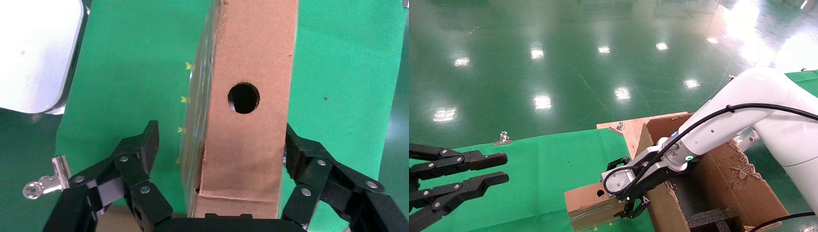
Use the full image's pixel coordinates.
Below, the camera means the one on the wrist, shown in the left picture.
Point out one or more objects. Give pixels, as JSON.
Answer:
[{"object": "box", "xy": [246, 72]}]

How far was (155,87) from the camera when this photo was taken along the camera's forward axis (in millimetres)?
389

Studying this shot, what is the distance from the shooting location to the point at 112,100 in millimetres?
384

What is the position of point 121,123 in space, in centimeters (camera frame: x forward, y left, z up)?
(38.2, 15.3, -0.9)

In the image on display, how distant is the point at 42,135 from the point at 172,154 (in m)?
0.240

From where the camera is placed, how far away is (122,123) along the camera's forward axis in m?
0.382

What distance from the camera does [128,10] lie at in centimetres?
39.3

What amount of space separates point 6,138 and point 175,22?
1.235 feet

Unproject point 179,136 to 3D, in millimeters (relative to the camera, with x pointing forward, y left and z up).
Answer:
(385, 49, -34)

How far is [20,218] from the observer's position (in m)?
0.377

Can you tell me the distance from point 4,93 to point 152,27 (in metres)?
0.290

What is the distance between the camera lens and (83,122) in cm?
37.8

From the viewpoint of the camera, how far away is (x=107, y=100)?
1.258ft

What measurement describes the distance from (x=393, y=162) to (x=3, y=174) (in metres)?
0.738

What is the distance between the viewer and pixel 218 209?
0.119m
